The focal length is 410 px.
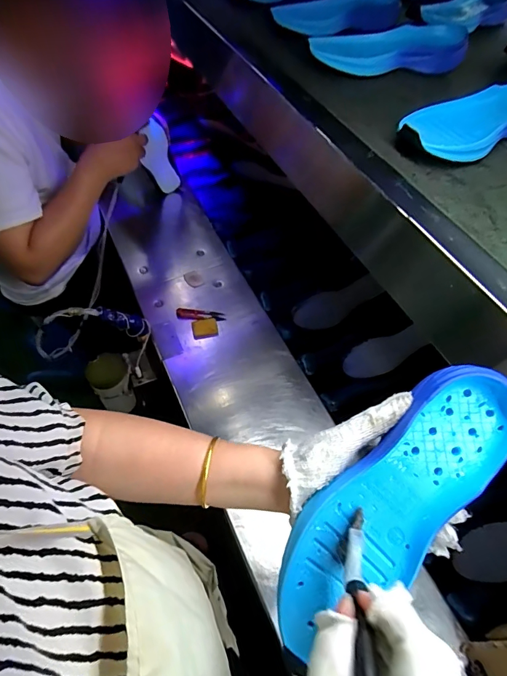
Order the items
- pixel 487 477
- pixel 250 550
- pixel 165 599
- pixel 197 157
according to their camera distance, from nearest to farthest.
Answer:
1. pixel 165 599
2. pixel 487 477
3. pixel 250 550
4. pixel 197 157

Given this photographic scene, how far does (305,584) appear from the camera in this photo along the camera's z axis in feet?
1.043

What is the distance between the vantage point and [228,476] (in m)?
0.344

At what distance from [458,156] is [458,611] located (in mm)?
652

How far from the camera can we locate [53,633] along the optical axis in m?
0.202

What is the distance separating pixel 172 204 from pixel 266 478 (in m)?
0.920

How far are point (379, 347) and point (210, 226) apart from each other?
51.3 cm

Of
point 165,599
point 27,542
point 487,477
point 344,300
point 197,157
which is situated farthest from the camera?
point 197,157

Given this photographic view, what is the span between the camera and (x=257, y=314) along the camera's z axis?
2.916 ft

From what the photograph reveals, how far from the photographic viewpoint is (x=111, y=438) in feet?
1.128

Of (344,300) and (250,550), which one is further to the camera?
(344,300)

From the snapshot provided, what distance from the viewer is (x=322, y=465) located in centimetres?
32.6

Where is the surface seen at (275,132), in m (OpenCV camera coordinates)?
(0.045, -0.412, 0.819)

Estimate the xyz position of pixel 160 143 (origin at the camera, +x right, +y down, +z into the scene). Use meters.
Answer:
(-0.212, -0.447, 0.936)

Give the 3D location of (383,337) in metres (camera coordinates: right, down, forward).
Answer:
(0.275, -0.001, 0.867)

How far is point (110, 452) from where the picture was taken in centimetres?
33.6

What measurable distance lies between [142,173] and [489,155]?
90.5cm

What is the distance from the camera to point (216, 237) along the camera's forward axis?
3.355ft

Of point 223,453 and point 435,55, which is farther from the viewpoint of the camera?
point 435,55

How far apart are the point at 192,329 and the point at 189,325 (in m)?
0.011

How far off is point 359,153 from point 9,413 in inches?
17.35

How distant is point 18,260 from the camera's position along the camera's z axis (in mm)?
760
